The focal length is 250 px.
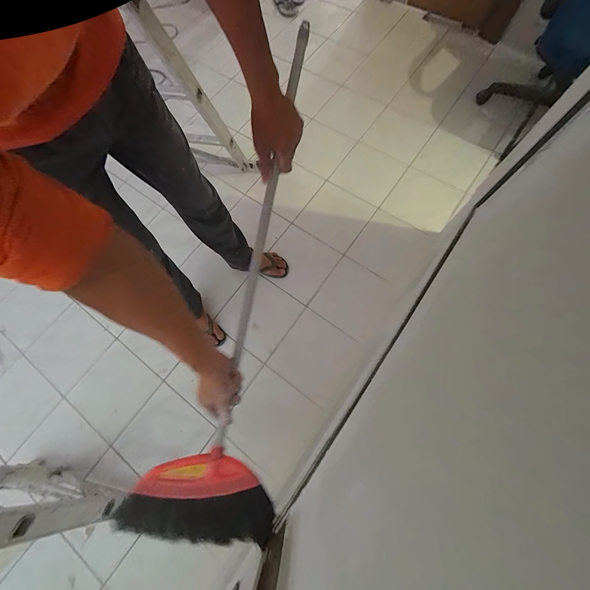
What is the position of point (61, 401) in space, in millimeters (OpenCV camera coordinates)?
(-977, 445, 1041)

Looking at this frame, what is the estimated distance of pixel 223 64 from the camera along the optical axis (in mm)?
1637

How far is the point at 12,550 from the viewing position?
3.067ft

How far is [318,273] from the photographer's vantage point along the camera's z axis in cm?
117.4

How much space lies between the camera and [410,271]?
115.5cm

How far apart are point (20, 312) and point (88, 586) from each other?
1.12 meters

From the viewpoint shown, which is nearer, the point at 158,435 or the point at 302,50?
the point at 302,50

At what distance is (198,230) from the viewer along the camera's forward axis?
0.85 metres

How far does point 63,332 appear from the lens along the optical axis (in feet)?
3.77

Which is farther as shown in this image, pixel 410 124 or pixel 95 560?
pixel 410 124

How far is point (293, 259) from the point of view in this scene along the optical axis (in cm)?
119.6

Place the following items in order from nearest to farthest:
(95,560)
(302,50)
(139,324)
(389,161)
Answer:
(139,324), (302,50), (95,560), (389,161)

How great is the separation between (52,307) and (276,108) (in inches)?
54.29

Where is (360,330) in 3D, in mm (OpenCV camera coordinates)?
(278, 151, 1066)

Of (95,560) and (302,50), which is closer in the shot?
(302,50)

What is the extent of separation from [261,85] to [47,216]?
369 mm

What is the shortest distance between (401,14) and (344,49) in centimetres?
37.6

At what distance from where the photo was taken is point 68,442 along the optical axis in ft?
3.21

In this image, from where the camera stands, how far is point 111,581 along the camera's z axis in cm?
86.1

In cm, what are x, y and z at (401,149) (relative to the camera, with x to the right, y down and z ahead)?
(58.7, -80.3, 137.8)

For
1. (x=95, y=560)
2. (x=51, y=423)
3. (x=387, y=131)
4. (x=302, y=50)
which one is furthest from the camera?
(x=387, y=131)

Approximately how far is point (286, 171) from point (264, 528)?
28.77 inches

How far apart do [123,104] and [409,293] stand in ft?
3.60
